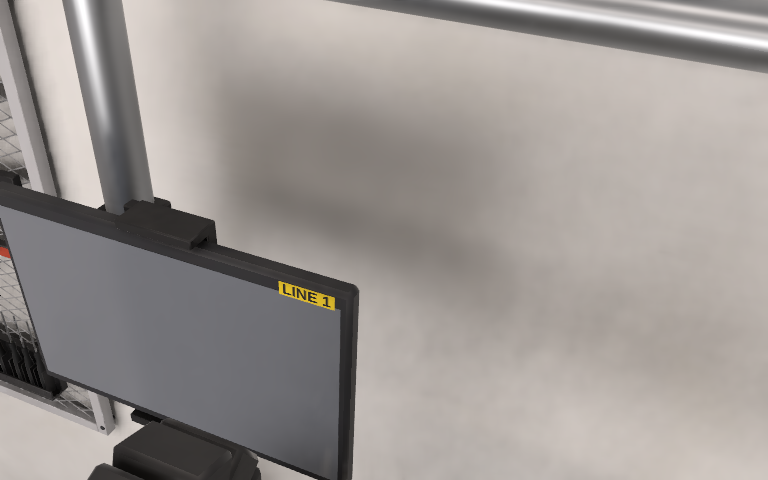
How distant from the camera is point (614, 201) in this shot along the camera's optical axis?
689mm

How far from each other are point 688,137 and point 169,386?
20.76 inches

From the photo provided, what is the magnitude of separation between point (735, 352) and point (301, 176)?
52.1 cm

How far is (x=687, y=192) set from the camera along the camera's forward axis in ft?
2.152

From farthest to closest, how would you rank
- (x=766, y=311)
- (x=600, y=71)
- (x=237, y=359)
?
(x=766, y=311), (x=600, y=71), (x=237, y=359)

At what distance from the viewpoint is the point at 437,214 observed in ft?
2.553

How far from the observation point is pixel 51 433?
1424 millimetres

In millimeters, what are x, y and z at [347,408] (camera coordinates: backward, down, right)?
(-545, 134, -29)

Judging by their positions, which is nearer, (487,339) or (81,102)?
(487,339)

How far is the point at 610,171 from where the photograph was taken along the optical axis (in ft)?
2.212

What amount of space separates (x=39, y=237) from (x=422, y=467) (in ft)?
2.157

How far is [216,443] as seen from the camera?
25.1 cm

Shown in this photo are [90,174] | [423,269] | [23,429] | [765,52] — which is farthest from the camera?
[23,429]

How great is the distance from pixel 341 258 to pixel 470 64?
12.20 inches

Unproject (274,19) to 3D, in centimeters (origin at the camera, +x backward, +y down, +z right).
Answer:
(-73.0, -23.6, -11.7)

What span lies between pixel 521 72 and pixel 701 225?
0.231m

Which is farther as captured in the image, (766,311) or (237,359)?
(766,311)

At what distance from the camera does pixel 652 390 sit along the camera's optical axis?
78.9 centimetres

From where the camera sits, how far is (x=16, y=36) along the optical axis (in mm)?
874

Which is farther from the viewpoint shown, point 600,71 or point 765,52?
point 600,71

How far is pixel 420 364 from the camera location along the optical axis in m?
0.911

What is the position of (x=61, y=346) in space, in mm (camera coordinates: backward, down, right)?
(-656, 102, -310)

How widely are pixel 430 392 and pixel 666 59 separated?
526 mm
